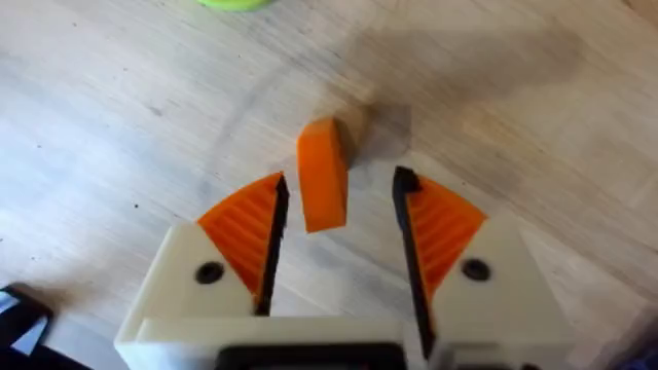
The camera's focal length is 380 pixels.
> Give the depth of point [107, 328] relative to the camera. (in cm) No need to be exact. Leave out the unit.
32
> Could you work out the distance between point [99, 306] and point [596, 145], in cm? No need to be exact. Leave out the unit.
41
> Depth to point [137, 256], please. (in cm) No need to be exact. Leave out the unit.
30
> how far point [584, 151] from point [616, 42]
(in cm) No need to be exact. Leave out the unit.
8
